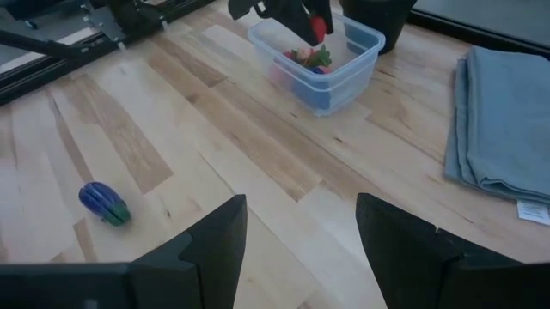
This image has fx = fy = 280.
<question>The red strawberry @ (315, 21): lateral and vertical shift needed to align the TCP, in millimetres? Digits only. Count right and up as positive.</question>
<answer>41, 95</answer>
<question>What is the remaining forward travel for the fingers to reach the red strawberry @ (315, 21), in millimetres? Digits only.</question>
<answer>310</answer>
